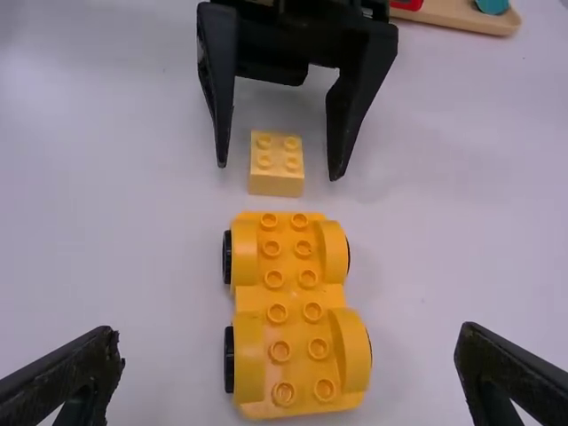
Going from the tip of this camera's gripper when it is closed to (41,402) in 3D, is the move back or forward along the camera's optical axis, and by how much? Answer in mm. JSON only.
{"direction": "back", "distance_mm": 28}

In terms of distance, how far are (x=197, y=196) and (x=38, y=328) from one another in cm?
10.1

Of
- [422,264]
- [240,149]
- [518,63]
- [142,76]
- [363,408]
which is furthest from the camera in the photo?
[518,63]

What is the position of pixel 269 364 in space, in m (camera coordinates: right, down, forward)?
(-0.006, 0.060, 0.142)

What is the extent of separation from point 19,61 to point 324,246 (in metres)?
0.258

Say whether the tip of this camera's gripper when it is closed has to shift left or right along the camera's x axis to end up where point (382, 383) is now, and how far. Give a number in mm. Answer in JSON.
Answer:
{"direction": "right", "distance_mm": 46}

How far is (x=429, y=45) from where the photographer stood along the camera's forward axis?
14.22 inches

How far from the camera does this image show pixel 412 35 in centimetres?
36.7

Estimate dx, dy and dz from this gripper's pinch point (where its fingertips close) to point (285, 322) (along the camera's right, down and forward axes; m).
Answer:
(-0.001, 0.012, 0.058)

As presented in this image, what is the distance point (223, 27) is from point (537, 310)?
236 mm

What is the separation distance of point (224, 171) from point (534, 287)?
0.206 meters

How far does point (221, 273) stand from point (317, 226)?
5.6 cm

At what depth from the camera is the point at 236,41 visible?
177 mm

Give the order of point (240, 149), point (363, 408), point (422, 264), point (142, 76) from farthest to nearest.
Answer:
1. point (142, 76)
2. point (240, 149)
3. point (422, 264)
4. point (363, 408)

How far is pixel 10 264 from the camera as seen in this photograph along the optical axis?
0.553ft

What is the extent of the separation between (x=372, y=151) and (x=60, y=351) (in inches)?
8.95

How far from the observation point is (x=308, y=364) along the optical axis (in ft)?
0.467

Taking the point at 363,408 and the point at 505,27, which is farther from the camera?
the point at 505,27

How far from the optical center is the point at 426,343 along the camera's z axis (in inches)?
7.14

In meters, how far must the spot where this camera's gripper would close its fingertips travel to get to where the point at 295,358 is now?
0.055

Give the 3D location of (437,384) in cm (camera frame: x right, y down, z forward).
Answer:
(7.5, 8.3, 17.0)

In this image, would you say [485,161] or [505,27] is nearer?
[485,161]

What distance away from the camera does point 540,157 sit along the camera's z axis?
0.286 metres

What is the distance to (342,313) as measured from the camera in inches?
6.02

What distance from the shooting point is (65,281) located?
16.9cm

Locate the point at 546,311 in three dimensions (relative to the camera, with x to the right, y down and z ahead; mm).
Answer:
(155, 56, 204)
